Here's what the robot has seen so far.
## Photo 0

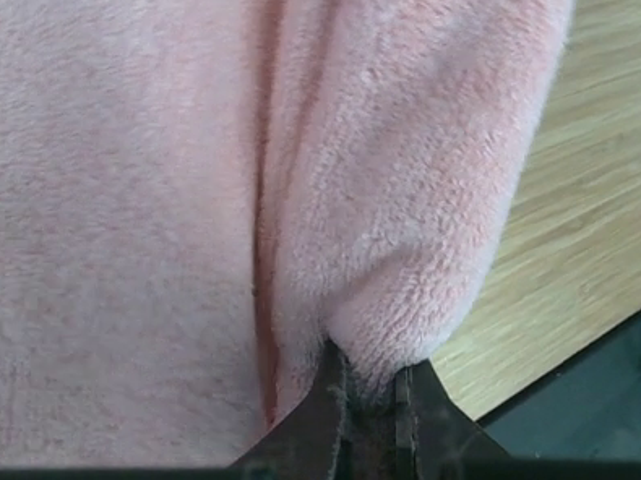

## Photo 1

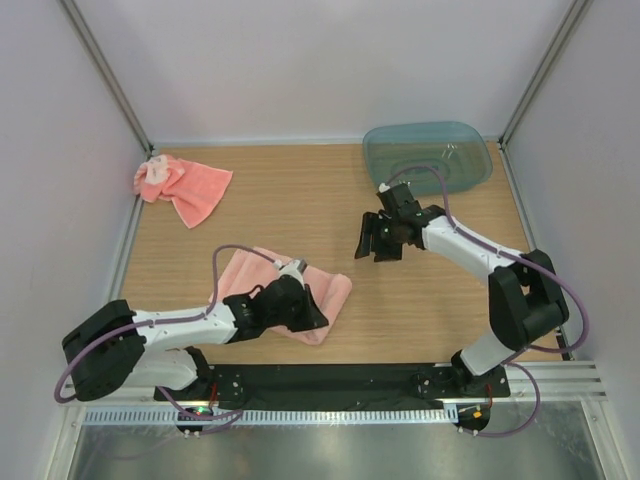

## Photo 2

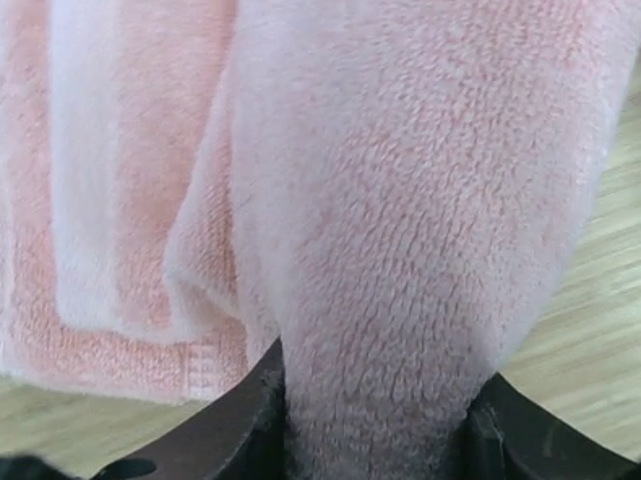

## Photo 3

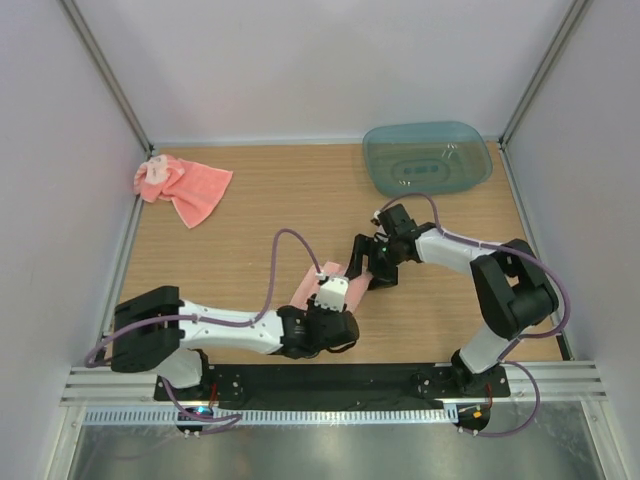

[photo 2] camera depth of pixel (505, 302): 3.9 in
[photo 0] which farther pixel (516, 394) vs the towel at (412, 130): pixel (516, 394)
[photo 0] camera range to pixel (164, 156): 5.4 in
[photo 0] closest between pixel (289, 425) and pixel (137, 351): pixel (289, 425)
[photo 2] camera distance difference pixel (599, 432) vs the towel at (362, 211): 3.0 in
